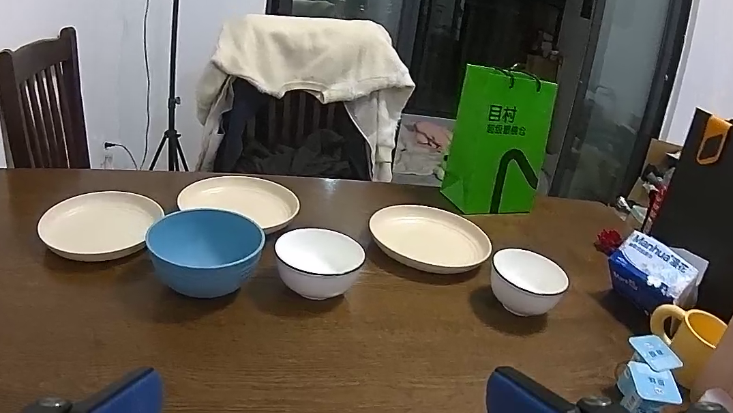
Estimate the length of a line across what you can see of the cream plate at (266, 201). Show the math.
Real size ≈ 19.3 cm
Opposite edges: (189, 184), (296, 214)
Size in pixels = √((296 - 189)² + (214 - 184)²) = 111 px
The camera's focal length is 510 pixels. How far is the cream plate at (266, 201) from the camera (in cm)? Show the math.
Depth = focal length · real size / size in pixels = 510 · 19.3 / 111 = 88.7 cm
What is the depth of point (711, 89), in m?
2.22
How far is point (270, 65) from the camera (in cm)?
152.7
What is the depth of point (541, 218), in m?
0.98
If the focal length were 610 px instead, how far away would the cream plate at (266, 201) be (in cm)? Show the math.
Depth = focal length · real size / size in pixels = 610 · 19.3 / 111 = 106.1 cm
